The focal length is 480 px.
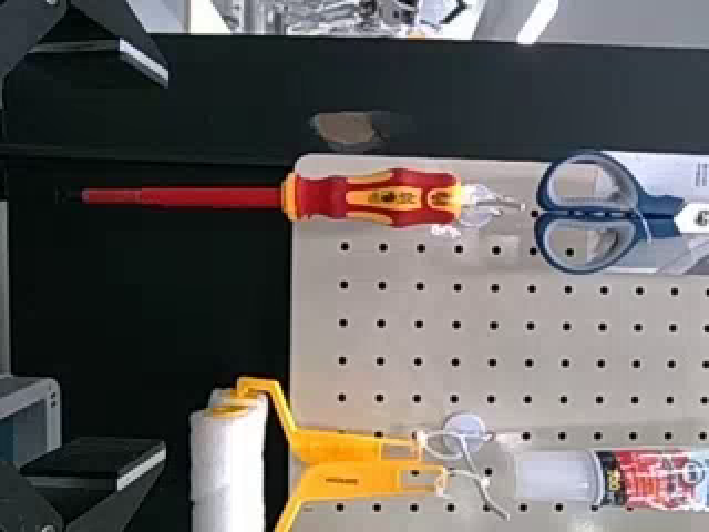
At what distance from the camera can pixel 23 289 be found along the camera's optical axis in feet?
1.348

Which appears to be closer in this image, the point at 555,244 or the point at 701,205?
the point at 701,205

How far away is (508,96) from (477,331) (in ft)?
0.664

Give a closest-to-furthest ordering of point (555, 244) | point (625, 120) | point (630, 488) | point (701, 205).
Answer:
point (701, 205)
point (630, 488)
point (555, 244)
point (625, 120)

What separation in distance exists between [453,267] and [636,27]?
136.2 centimetres

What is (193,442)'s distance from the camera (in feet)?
0.960

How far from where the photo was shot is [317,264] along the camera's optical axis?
36.6 cm

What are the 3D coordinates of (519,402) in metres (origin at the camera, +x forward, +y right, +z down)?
(0.361, 0.128, 0.106)

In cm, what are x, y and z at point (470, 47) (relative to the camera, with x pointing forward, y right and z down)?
(39.9, 9.9, -18.7)

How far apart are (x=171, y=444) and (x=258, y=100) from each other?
0.963 feet

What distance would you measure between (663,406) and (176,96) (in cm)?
47.1

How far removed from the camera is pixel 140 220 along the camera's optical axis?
0.403 m

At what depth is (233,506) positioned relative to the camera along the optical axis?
0.932ft

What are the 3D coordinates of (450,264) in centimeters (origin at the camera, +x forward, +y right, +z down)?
(36.0, 7.4, -0.1)

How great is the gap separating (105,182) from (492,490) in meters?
0.396

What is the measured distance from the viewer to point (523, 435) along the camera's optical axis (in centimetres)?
36.2

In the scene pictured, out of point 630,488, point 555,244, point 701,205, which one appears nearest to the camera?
point 701,205

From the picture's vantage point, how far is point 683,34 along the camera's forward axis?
1.278 metres

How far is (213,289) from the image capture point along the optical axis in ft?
1.312

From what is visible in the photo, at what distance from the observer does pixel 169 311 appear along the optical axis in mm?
403

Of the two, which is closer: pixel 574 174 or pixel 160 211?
pixel 574 174

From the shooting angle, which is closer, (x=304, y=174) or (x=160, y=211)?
(x=304, y=174)

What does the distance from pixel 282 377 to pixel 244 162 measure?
0.173 metres
